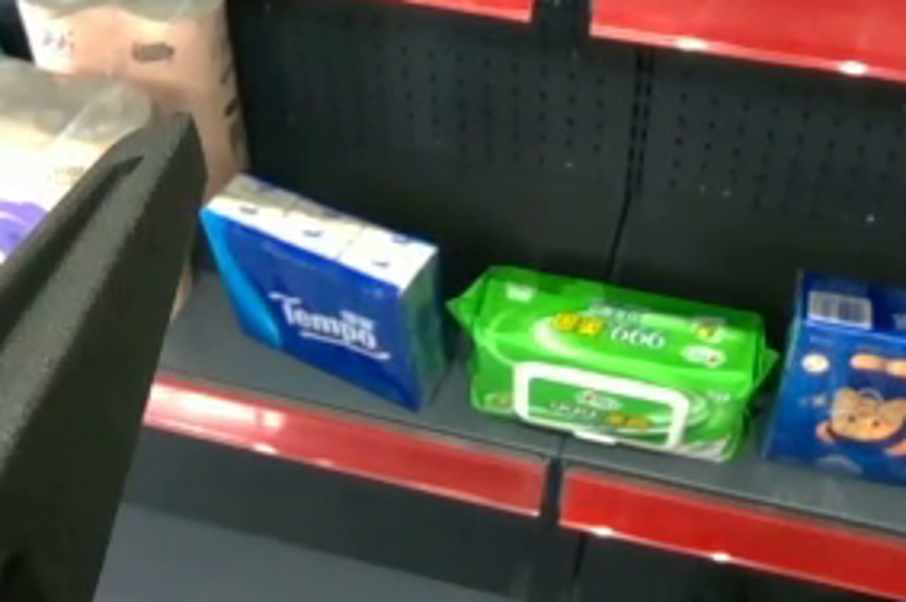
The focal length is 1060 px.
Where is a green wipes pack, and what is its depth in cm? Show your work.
Location: (609, 363)
Opposite edges: (475, 338), (755, 392)
Span in the image = √((755 - 475)² + (392 - 338)²) = 285 px
Real span ≈ 17.2 cm
Depth = focal length · real span / span in the image = 1060 · 17.2 / 285 = 64.0 cm
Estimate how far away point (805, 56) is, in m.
0.427
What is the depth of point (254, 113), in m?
0.906
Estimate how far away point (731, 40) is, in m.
0.431
